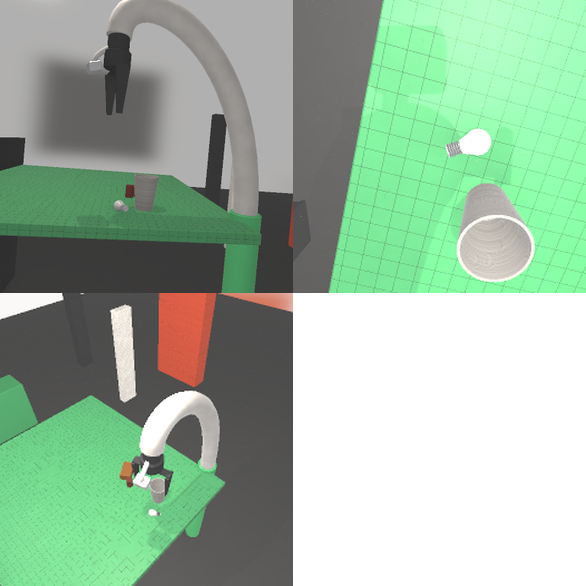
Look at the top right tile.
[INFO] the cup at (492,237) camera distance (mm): 376
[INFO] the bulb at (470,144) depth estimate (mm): 356
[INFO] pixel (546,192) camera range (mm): 398
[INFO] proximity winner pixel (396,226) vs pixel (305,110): pixel (396,226)
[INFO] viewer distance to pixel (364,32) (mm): 1017
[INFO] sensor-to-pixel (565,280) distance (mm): 433
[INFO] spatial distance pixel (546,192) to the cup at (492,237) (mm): 89
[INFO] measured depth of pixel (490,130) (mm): 378
